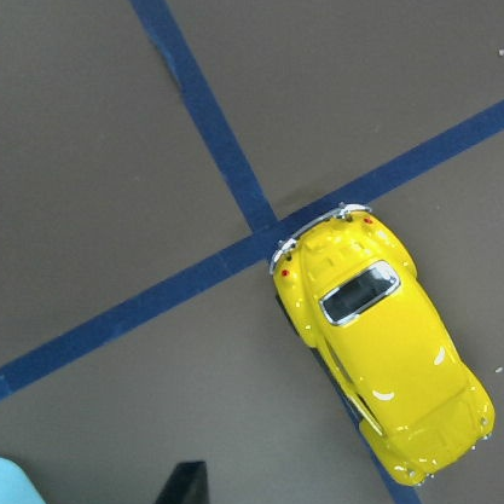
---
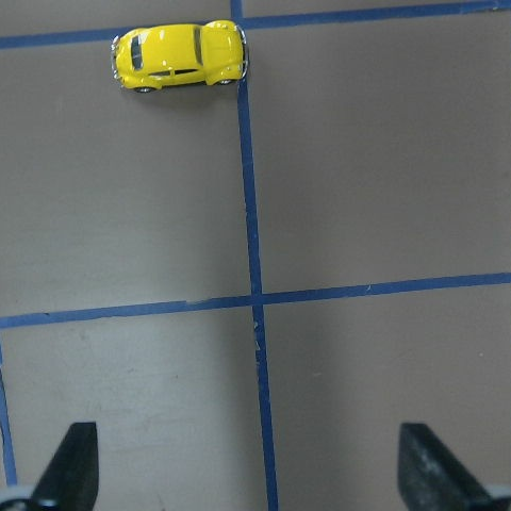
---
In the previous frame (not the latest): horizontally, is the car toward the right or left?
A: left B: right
B: right
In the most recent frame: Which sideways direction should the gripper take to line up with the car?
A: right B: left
B: left
